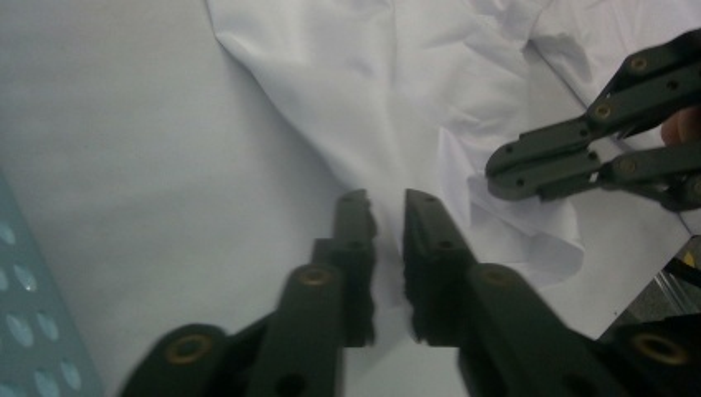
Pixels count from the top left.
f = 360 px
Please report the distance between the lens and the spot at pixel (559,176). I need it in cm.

13.9 cm

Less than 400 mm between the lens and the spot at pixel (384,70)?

Yes

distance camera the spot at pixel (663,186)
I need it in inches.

5.2 in

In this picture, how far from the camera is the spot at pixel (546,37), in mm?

215 mm

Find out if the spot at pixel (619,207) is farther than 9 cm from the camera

Yes

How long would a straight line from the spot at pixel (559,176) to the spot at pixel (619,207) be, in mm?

127 mm

